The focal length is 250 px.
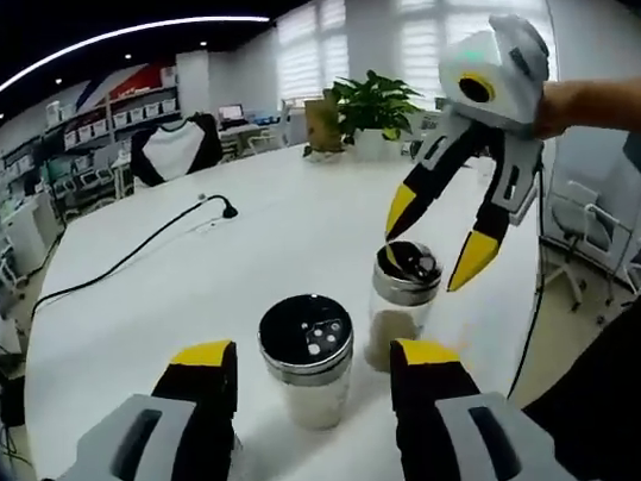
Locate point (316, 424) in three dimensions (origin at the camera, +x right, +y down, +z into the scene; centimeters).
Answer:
(-0.2, 15.9, 17.3)

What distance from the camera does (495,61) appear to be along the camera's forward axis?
0.299ft

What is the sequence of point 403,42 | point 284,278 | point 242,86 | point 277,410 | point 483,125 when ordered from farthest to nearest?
1. point 242,86
2. point 403,42
3. point 284,278
4. point 277,410
5. point 483,125

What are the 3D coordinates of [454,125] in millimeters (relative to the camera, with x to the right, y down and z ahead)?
(109, -91, 165)

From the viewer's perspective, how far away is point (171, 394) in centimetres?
6.1

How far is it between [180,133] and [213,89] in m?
4.233

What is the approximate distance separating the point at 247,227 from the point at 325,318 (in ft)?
1.363

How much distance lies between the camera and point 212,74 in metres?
3.894

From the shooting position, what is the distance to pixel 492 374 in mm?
201

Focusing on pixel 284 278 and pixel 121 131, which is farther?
pixel 121 131

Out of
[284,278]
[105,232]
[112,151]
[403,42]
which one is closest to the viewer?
[284,278]

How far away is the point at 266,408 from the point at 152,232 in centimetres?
51.1

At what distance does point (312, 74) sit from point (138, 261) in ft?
11.580

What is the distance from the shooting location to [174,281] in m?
0.358

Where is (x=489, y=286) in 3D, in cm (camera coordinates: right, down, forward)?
(27.2, 7.5, 33.2)

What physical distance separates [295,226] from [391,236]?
34.1 cm

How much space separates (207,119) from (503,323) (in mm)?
1303

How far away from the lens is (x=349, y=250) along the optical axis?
1.448 ft

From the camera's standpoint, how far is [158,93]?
10.882ft

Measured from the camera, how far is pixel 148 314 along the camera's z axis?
0.288 meters

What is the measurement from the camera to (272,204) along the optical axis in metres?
0.645

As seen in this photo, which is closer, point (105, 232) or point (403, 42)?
point (105, 232)

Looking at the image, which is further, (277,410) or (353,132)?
(353,132)
